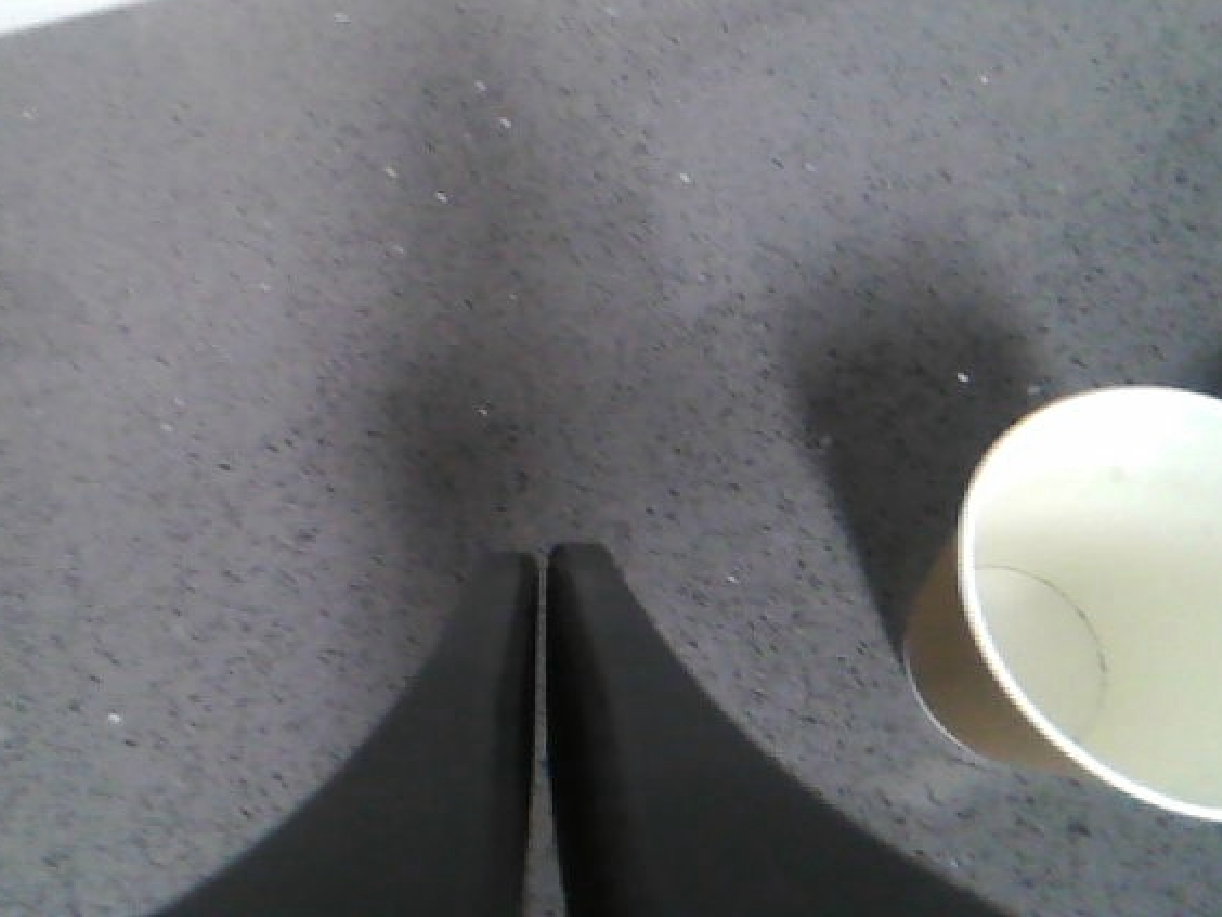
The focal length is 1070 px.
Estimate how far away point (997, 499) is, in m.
0.276
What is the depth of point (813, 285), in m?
0.400
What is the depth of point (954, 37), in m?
0.440
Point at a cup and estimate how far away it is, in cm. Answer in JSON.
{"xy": [1082, 625], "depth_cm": 33.6}
